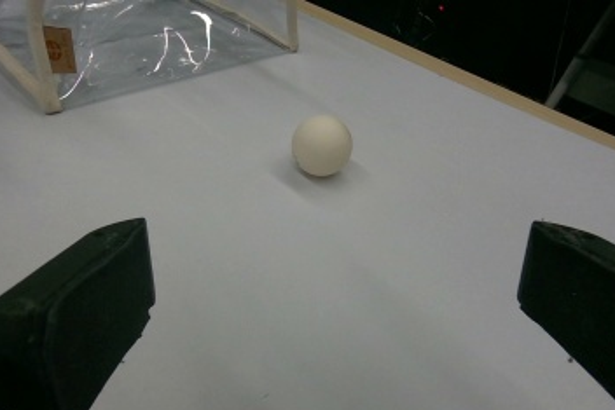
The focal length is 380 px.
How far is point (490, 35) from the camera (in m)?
1.471
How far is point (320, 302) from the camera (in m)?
0.190
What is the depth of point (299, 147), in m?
0.242
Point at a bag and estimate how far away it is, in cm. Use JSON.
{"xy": [124, 34], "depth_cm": 39.0}
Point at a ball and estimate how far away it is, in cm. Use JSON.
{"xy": [322, 147], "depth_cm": 23.5}
